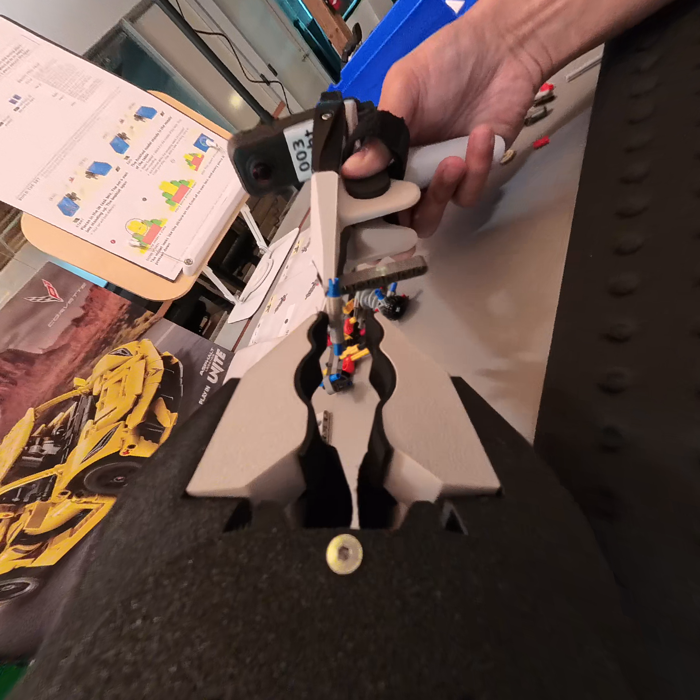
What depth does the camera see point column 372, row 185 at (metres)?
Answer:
0.163 metres
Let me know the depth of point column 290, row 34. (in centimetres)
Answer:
437.5 centimetres
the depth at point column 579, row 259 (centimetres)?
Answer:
14.2 centimetres
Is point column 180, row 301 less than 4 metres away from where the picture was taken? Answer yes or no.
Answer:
yes
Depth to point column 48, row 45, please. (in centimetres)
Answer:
48.1 centimetres
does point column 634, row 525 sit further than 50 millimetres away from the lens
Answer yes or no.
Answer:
yes
